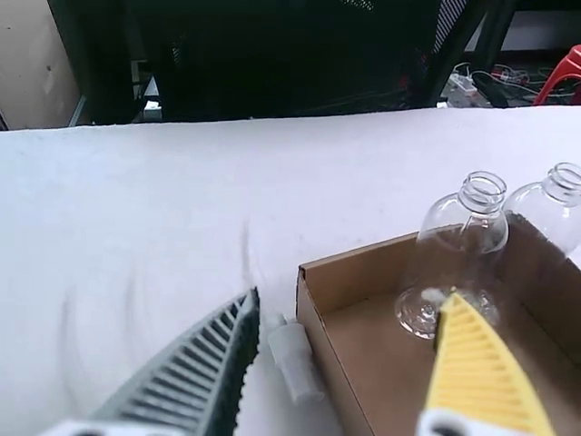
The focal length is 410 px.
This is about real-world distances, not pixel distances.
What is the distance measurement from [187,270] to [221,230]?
0.04 metres

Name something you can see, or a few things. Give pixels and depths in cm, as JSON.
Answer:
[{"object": "brown board", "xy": [27, 64], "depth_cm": 88.0}]

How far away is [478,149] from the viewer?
37.1 centimetres

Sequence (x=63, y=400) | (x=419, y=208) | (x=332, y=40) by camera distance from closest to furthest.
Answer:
(x=63, y=400) → (x=419, y=208) → (x=332, y=40)

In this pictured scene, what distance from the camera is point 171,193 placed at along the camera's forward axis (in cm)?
32.7

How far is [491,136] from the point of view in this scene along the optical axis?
0.38 meters

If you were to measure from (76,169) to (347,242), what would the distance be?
23.3 centimetres

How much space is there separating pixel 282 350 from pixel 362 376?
0.05 meters

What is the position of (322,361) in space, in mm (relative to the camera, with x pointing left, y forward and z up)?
(-16, 218, -75)

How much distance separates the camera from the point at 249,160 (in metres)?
0.36

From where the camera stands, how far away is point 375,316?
0.847ft

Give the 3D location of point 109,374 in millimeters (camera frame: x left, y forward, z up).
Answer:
(103, 231, -87)

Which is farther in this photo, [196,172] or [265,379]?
[196,172]

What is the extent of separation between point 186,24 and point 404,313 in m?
0.43

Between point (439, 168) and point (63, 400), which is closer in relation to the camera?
point (63, 400)

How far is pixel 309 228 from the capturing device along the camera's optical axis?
1.003 feet

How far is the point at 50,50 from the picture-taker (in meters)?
0.94

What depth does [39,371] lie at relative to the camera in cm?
23.2
